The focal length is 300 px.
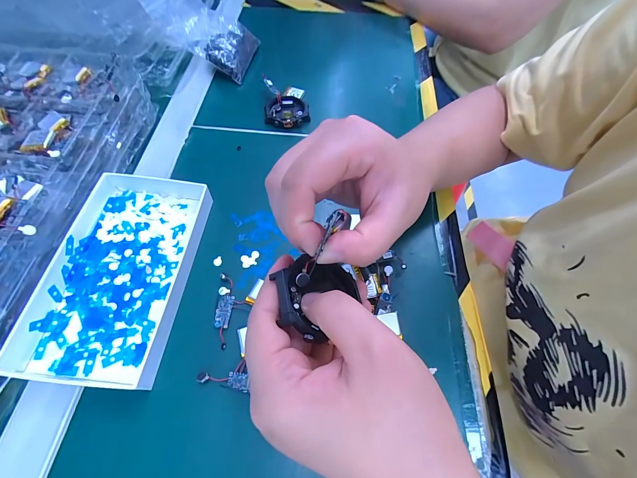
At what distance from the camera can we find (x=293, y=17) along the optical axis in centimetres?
50.2

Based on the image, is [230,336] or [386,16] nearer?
[230,336]

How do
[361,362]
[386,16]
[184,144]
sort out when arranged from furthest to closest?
[386,16] > [184,144] > [361,362]

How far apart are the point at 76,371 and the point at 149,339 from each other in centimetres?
5.2

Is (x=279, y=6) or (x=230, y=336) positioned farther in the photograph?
(x=279, y=6)

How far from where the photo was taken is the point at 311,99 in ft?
1.932

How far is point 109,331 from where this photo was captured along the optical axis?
0.234 metres

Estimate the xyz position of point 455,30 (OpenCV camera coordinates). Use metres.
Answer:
(0.209, -0.320, 0.451)

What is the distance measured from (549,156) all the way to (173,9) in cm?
45.6

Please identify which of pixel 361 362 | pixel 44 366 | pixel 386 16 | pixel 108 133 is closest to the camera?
pixel 361 362

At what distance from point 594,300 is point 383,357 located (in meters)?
0.192

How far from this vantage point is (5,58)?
0.315 metres

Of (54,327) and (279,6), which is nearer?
(54,327)

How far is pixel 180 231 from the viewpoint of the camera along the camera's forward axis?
0.281 m

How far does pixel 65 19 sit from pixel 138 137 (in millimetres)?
157

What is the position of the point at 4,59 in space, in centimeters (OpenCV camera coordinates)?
(-34.0, -19.4, 31.6)

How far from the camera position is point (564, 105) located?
23.5 centimetres

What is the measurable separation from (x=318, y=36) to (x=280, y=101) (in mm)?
240

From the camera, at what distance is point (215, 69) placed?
0.386m

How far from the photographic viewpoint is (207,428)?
0.214 m

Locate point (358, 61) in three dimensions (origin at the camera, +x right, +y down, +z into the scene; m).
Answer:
(0.071, -0.320, 0.530)

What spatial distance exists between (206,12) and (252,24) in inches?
4.95

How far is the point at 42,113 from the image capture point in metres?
0.279
